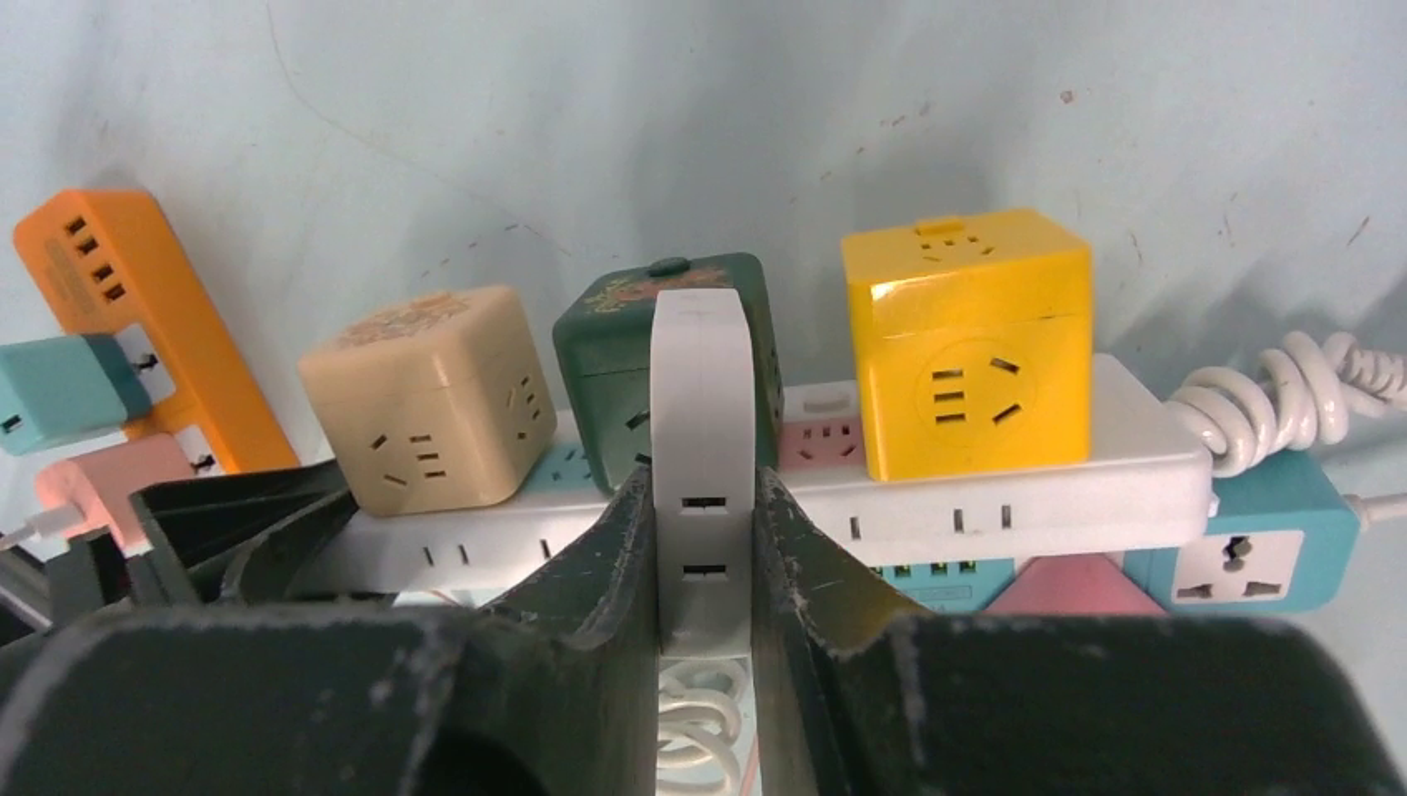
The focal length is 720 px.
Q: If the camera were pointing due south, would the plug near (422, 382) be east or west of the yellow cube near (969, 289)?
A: East.
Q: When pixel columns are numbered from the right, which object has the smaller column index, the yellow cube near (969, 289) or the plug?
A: The yellow cube.
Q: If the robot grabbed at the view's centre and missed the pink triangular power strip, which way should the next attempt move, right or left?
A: Right.
